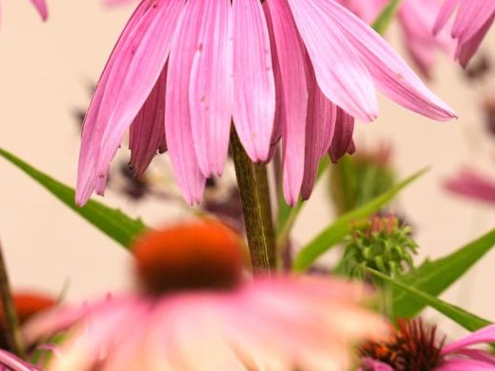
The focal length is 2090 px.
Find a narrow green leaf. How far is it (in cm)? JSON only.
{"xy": [85, 211], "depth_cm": 48.3}
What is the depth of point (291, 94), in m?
0.423
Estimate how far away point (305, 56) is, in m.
0.432
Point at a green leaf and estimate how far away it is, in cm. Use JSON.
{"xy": [464, 256], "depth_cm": 48.3}
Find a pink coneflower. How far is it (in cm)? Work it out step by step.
Position in the image: (238, 58)
Endpoints: (101, 75), (387, 47)
Apparent span = √((387 - 101)² + (75 - 47)²) = 287 px
Real span ≈ 5.9 cm
Distance = focal length · real span / apparent span = 2090 · 5.9 / 287 = 43.0 cm
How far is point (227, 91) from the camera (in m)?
0.412
